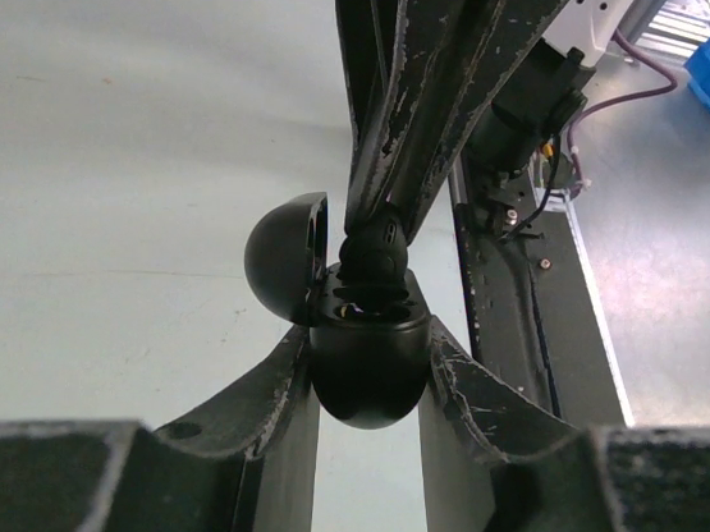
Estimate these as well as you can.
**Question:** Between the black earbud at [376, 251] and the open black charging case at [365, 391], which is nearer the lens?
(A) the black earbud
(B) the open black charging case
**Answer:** B

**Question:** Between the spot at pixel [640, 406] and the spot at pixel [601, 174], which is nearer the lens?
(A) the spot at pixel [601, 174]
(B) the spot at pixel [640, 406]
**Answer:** B

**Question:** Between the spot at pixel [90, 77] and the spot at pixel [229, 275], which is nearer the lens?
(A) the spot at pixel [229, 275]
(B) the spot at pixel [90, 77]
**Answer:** A

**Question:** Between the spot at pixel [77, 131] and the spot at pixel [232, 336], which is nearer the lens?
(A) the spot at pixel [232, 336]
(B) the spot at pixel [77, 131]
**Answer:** A

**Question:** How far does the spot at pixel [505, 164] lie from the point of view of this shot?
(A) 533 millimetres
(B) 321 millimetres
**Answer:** A

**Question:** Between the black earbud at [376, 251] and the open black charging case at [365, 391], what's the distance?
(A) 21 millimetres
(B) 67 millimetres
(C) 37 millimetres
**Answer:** C

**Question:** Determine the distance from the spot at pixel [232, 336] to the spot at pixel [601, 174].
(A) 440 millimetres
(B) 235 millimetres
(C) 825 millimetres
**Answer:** A

